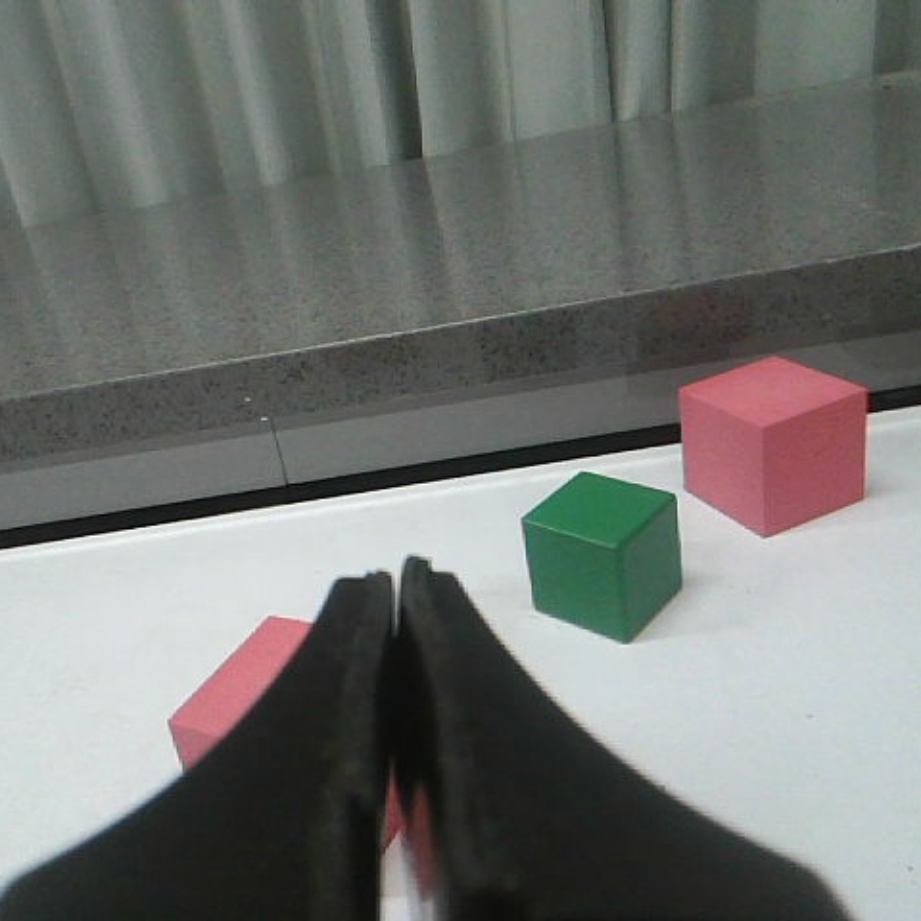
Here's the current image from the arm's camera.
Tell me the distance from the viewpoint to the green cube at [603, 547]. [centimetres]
38.6 centimetres.
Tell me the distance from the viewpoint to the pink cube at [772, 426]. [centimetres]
43.1 centimetres.
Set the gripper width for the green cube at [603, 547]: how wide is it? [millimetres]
73 millimetres.
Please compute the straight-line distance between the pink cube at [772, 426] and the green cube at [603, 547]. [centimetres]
10.9 centimetres.
